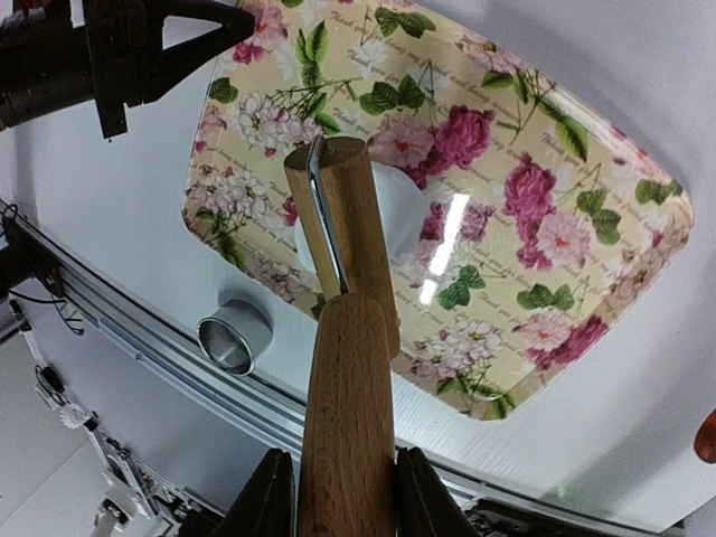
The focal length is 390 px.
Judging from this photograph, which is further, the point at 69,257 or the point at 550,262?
the point at 69,257

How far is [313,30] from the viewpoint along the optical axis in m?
0.199

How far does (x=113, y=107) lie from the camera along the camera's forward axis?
15.4cm

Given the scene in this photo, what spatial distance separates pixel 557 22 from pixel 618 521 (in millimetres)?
458

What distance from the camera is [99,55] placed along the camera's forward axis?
5.06 inches

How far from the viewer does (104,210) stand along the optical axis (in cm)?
35.9

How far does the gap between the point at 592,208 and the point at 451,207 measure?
8.4cm

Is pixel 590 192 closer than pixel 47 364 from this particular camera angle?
Yes

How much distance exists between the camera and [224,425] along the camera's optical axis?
42.6 cm

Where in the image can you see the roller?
(341,224)

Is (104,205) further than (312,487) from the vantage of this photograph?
Yes

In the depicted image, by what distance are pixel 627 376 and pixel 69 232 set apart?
610 millimetres

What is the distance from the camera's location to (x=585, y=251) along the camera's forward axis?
19.8cm

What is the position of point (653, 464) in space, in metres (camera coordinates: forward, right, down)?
(0.238, 0.271, 0.174)

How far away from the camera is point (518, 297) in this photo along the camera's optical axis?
0.228 m

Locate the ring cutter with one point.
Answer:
(236, 337)

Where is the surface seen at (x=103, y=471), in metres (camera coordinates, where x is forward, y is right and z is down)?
(0.803, -0.670, 0.549)

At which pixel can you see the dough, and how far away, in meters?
(403,207), 0.226 meters

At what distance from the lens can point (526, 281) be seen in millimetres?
221

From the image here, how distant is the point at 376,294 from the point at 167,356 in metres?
0.358
